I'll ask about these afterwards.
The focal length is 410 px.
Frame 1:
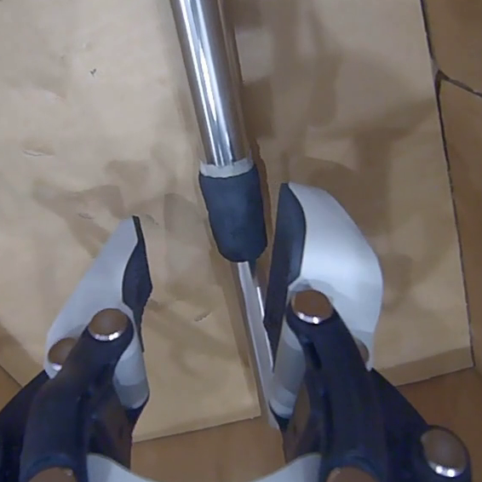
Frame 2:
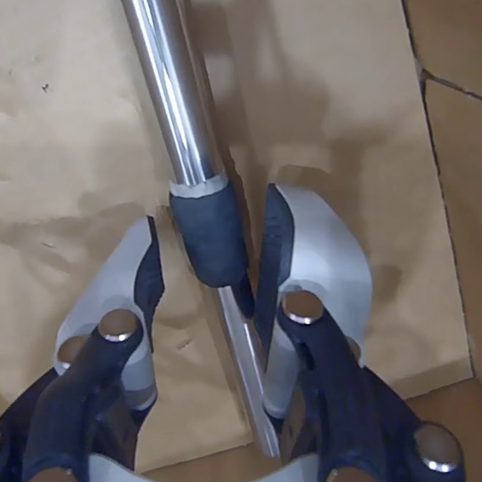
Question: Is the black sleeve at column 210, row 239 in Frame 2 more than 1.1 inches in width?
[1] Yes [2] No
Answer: 2

